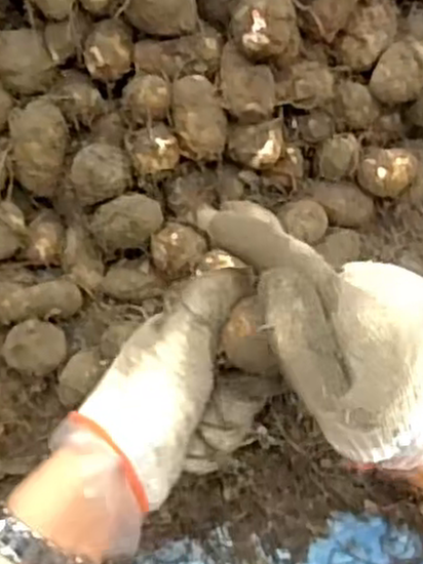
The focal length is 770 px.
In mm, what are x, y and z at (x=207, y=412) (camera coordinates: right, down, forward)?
(-2, 63, 370)

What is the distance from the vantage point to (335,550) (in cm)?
54.4

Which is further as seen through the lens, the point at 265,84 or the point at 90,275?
the point at 90,275

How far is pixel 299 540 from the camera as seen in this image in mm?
543

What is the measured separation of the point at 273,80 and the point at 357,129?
0.269ft

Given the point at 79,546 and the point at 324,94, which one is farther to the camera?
the point at 324,94

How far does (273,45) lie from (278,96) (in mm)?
40

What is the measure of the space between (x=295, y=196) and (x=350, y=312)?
0.26 metres

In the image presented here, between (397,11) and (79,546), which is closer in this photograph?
(79,546)

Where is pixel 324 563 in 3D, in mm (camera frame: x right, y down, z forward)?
(81, 202, 540)

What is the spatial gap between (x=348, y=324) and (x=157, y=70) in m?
0.28

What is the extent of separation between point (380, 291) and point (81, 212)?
299 mm

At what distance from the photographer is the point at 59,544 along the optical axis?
339 mm

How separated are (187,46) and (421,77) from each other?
0.17 m

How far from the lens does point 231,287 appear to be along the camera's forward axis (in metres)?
0.37

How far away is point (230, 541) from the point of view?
0.55 metres

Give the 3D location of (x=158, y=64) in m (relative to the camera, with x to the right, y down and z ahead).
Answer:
(-0.036, -0.149, 0.541)

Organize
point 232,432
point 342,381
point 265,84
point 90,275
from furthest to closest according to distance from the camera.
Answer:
point 90,275, point 265,84, point 232,432, point 342,381

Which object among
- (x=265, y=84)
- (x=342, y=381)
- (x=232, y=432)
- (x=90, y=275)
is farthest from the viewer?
(x=90, y=275)

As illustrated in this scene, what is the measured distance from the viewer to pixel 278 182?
57.9 centimetres

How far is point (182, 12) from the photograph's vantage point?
0.53 m

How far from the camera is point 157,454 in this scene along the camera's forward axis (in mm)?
344

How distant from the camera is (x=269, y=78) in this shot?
1.759ft
